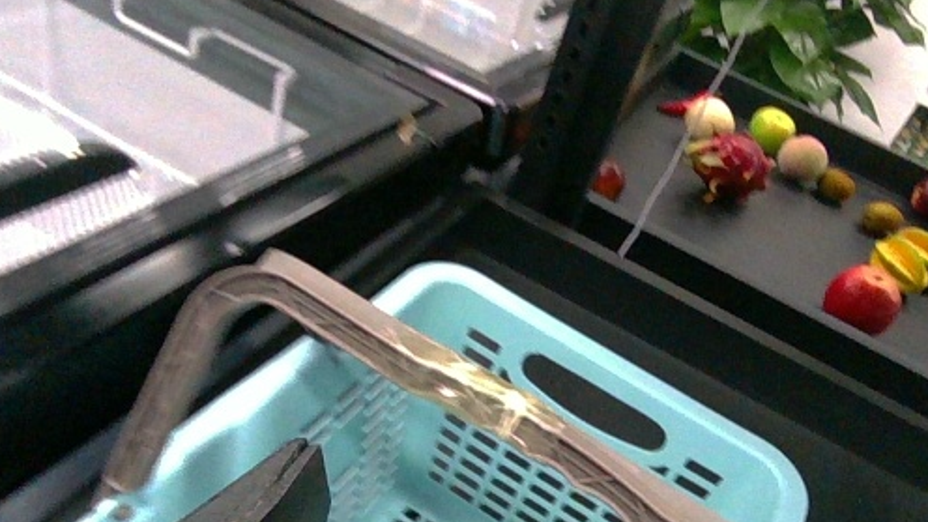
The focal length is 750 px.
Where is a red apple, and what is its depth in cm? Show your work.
Pixel: (865, 294)
Endpoints: (834, 281), (898, 313)
Apparent size = sqrt((898 - 834)^2 + (313 - 281)^2) = 72 px
Real size: about 9.3 cm
Distance from the camera = focal length * real size / apparent size = 750 * 9.3 / 72 = 96.9 cm
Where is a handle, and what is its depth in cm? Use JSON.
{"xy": [661, 515], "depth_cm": 24.7}
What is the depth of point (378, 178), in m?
0.66
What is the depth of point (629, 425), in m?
0.52
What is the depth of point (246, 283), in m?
0.28
